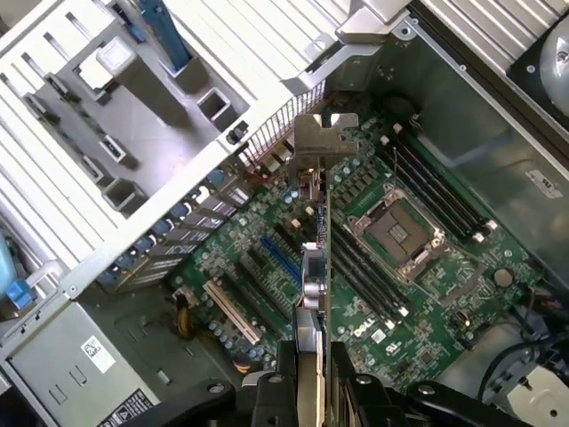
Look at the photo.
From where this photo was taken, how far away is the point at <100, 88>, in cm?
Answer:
Around 43 cm.
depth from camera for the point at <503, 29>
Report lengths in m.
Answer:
It's about 0.44 m away.
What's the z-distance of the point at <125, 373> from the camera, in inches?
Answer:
It's 10 in away.
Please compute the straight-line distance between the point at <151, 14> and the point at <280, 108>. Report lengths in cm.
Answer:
Looks like 16 cm.
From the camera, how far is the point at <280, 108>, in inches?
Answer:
It's roughly 10 in from the lens.
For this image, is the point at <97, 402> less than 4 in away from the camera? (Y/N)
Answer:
N
